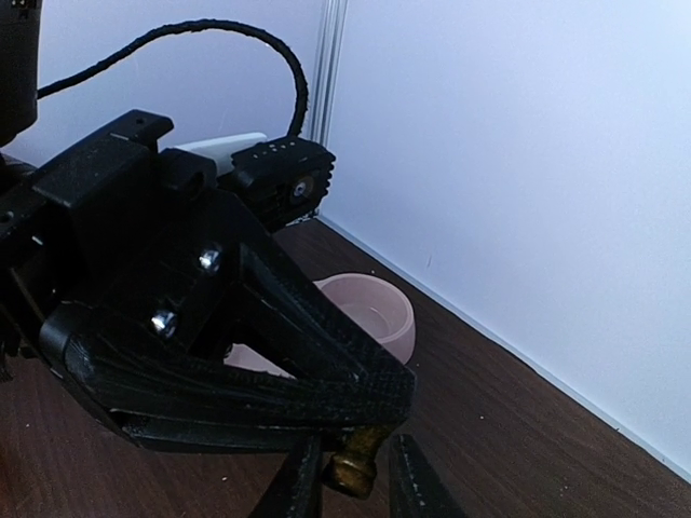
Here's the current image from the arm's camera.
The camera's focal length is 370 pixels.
farther from lens, point (228,413) or point (489,291) = point (489,291)
point (384,329) camera distance (mm) = 503
depth order point (124,237) vs point (411,260) - farther = point (411,260)
